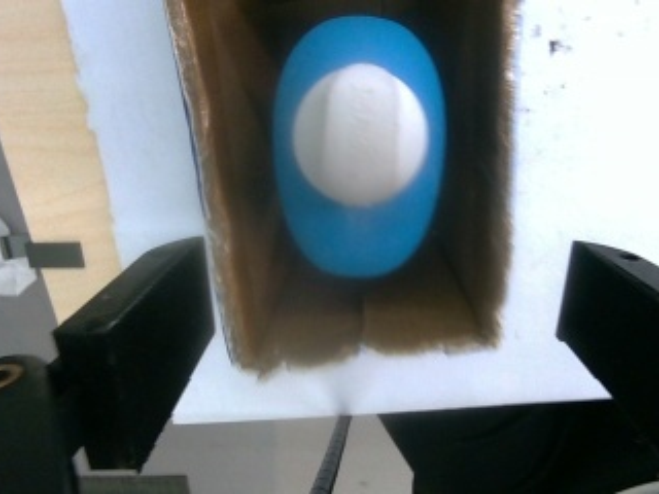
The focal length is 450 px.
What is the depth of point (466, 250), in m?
0.177
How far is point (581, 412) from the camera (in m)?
0.519
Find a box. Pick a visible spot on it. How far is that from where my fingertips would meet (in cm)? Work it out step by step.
Where the fingertips would meet: pixel (380, 277), depth ≈ 11.4 cm
Box: pixel (478, 175), depth ≈ 15.4 cm
Forward = object depth − fingertip depth = 15.4 − 11.4 = 4.0 cm
Right of the fingertips ≈ 3.7 cm
Down from the fingertips ≈ -3.2 cm
Total distance = √(forward² + right² + down²) = √(4.0² + 3.7² + (-3.2)²) = 6.3 cm
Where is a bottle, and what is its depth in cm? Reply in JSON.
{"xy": [359, 145], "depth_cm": 10.2}
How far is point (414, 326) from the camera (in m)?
0.168
